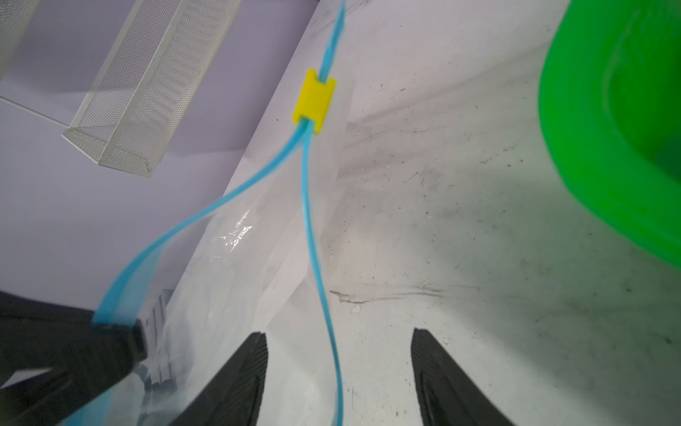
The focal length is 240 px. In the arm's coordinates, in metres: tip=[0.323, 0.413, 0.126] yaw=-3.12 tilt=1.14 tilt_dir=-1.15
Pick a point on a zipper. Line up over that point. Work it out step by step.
Zipper: at (120, 298)
Spot straight below the gripper: (432, 346)
Error right in the image ~ -0.040 m
Error up in the image ~ 0.012 m
Image right, in the arm's axes = (cos(yaw), sin(yaw)) = (cos(-3.12), sin(-3.12)) = (-1.000, -0.022)
Image up, in the arm's axes = (-sin(yaw), cos(yaw)) = (0.022, -1.000)
Move = error right * image right + error up * image up = -0.040 * (-1.000, -0.022) + 0.012 * (0.022, -1.000) = (0.040, -0.011) m
Target = tip + move = (0.323, 0.413) + (0.040, -0.011) = (0.363, 0.402) m
Distance to move = sqrt(0.040**2 + (-0.011)**2) = 0.041 m
Lined up to begin with (within 0.02 m)? 0.041 >= 0.02, so no
